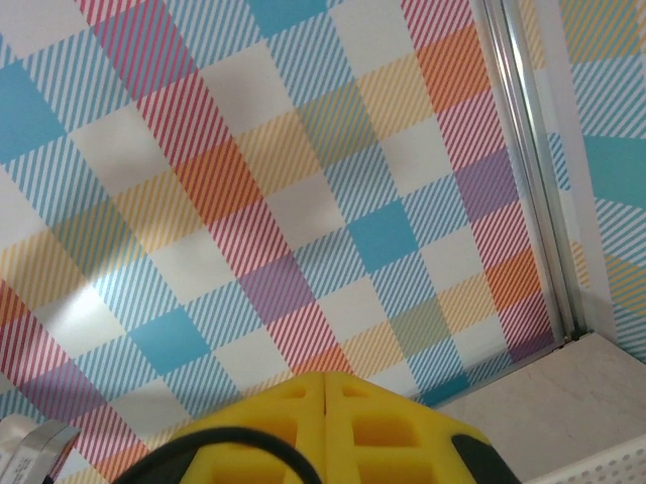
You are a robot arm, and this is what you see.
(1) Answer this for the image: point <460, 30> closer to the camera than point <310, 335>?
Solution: Yes.
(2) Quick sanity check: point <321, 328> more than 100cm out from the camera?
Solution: No.
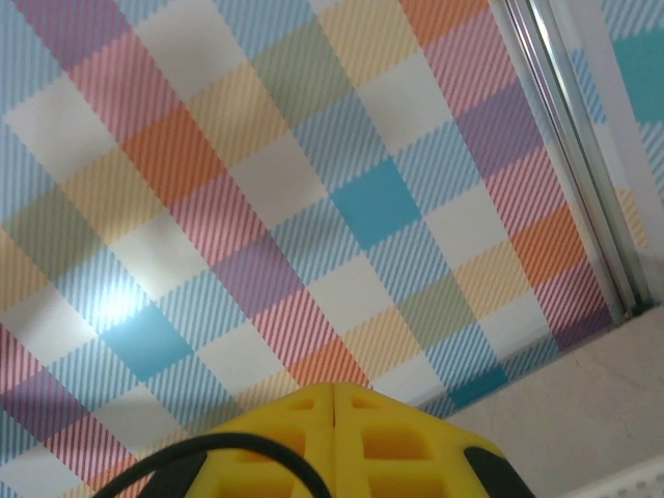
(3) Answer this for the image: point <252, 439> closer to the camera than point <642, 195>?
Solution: Yes.
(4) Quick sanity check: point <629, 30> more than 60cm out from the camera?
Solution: No.
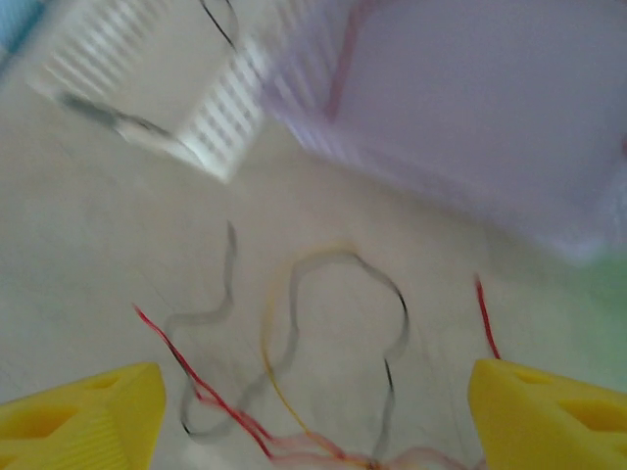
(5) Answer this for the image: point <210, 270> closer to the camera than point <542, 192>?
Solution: No.
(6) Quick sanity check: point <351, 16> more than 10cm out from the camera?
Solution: Yes.
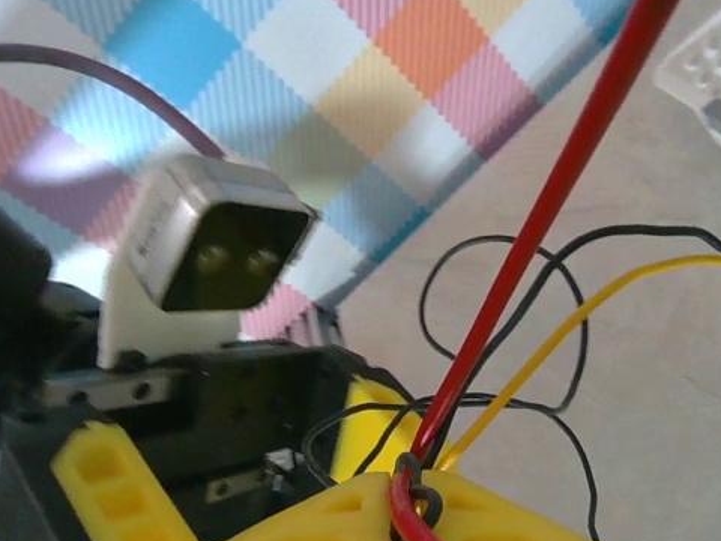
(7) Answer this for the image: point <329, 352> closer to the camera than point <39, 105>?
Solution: Yes.
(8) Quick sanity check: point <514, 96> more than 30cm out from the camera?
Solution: Yes.
